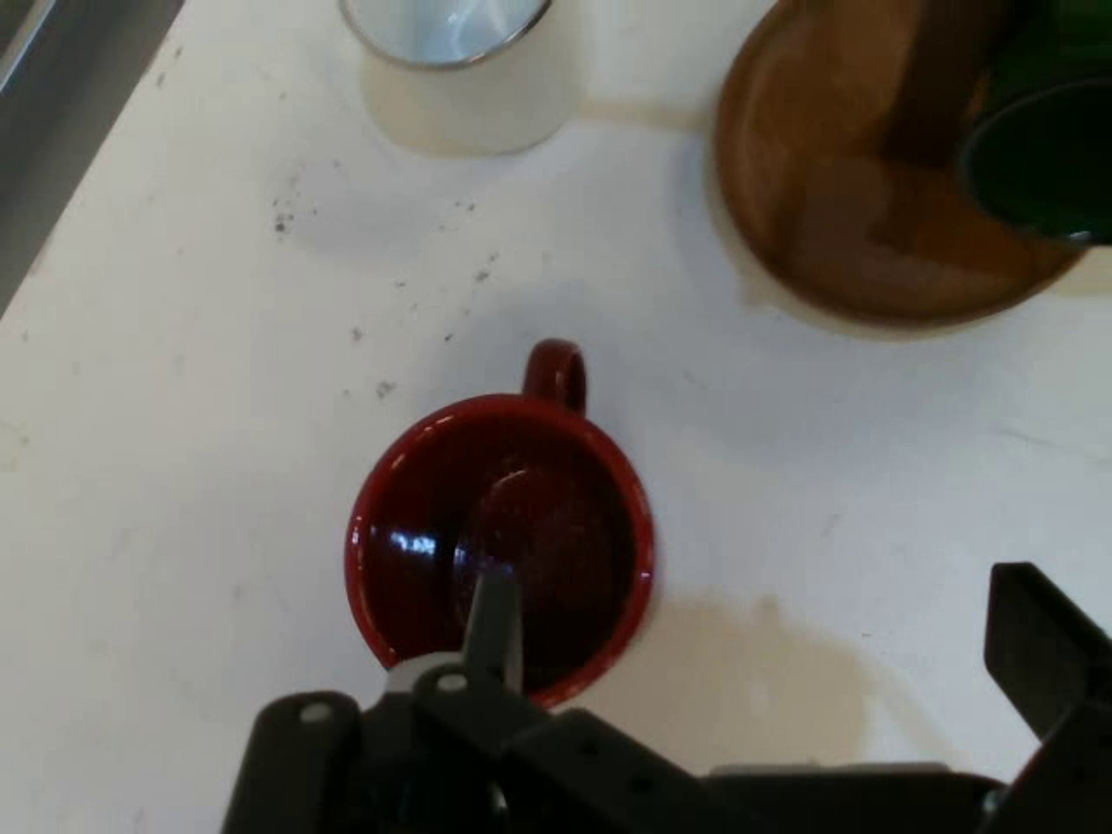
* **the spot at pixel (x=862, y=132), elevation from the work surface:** 2 cm.
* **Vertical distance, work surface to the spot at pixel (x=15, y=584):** 0 cm.
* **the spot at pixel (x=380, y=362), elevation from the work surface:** 0 cm.
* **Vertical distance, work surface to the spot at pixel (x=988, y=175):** 8 cm.
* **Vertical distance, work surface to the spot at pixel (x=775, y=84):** 2 cm.
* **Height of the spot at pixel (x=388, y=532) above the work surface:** 7 cm.
